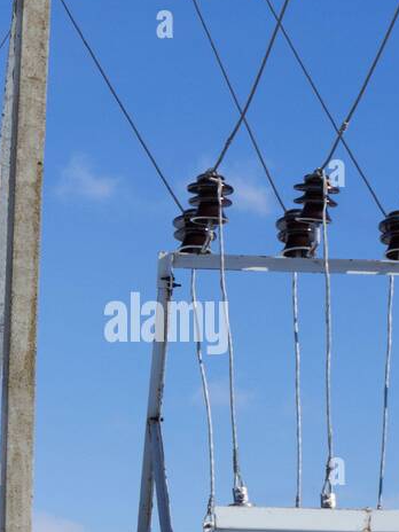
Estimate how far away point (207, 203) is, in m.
9.148
